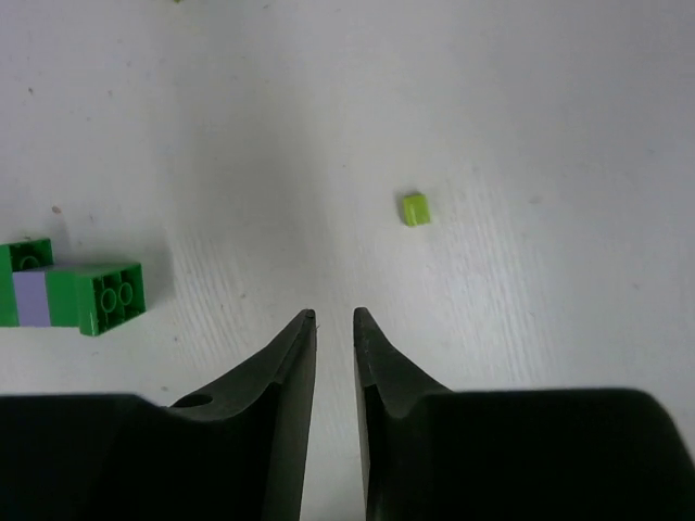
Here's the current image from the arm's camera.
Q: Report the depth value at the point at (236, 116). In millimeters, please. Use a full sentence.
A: As far as I can tell, the point at (236, 116) is 247 mm from the camera.
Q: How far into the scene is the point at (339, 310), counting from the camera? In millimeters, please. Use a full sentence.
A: Seen from the camera, the point at (339, 310) lies at a depth of 261 mm.
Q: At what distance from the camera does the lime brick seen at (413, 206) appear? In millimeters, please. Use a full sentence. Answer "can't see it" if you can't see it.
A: From the lens, the lime brick seen at (413, 206) is about 242 mm away.
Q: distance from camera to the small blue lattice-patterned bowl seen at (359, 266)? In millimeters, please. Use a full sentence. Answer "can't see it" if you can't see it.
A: can't see it
